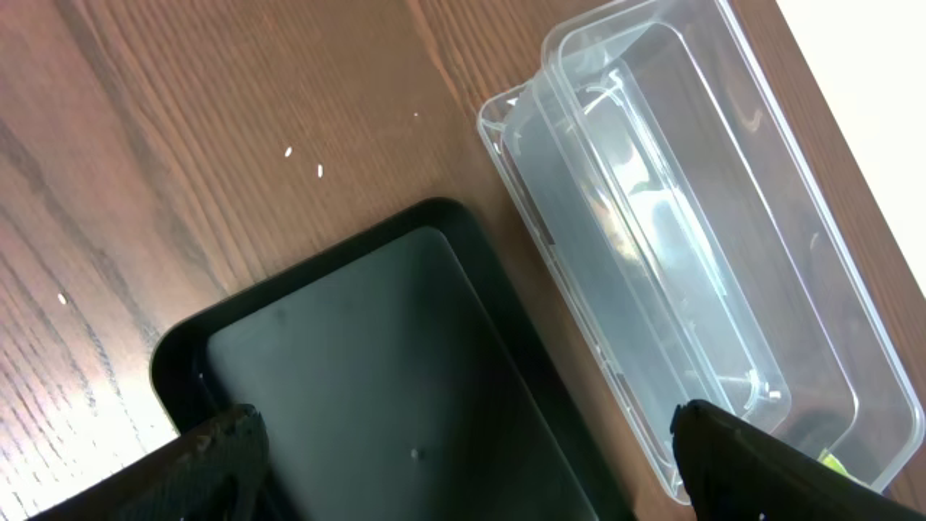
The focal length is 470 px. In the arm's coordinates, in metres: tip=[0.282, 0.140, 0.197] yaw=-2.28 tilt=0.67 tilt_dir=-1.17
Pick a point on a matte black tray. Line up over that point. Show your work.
Matte black tray: pixel (378, 348)
Going straight down, the gripper lands at: (353, 358)
Error right in the picture ≈ 0.015 m
Error up in the picture ≈ 0.006 m
Picture right, in the arm's axes = (cos(yaw), sin(yaw)) = (cos(-2.28), sin(-2.28)) = (-0.651, -0.759)
Picture up, in the arm's axes = (-sin(yaw), cos(yaw)) = (0.759, -0.651)
Move = error right × picture right + error up × picture up = 0.015 × (-0.651, -0.759) + 0.006 × (0.759, -0.651) = (-0.005, -0.015) m
New position = tip + move = (0.282, 0.140) + (-0.005, -0.015) = (0.277, 0.125) m
Length of the move = √((-0.005)² + (-0.015)²) = 0.016 m
Lined up already (within 0.02 m)? 0.016 < 0.02, so yes
